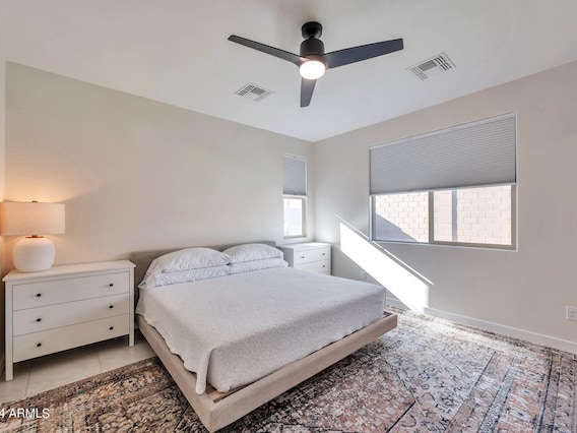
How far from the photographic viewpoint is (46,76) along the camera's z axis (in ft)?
8.82

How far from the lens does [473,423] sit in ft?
5.28

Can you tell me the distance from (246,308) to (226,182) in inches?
85.6

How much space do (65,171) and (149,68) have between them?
1.30 meters

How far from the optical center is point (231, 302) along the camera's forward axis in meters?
2.25

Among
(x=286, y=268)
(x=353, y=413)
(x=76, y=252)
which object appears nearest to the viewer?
(x=353, y=413)

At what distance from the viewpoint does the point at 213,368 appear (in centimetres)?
157

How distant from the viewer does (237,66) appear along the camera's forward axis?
2556mm

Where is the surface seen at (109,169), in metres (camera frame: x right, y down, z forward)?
(-1.90, -0.50, 2.99)

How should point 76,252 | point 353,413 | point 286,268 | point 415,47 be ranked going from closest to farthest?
point 353,413, point 415,47, point 76,252, point 286,268

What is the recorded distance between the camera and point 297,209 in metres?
4.81

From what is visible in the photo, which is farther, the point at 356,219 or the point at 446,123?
the point at 356,219

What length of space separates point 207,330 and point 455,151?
3.24m

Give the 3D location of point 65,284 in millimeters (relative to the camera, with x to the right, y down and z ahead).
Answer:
(-1874, 572, 2386)

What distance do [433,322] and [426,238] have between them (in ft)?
3.40

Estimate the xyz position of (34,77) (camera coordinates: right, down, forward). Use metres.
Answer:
(-2.35, -1.28, 2.63)

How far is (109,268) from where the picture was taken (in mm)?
2575

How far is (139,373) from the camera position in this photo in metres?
2.26

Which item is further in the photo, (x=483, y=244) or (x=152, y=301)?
(x=483, y=244)

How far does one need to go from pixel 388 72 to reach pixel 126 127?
2.83 metres

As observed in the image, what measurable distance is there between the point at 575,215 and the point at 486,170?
2.83ft

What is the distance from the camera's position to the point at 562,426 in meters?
1.55
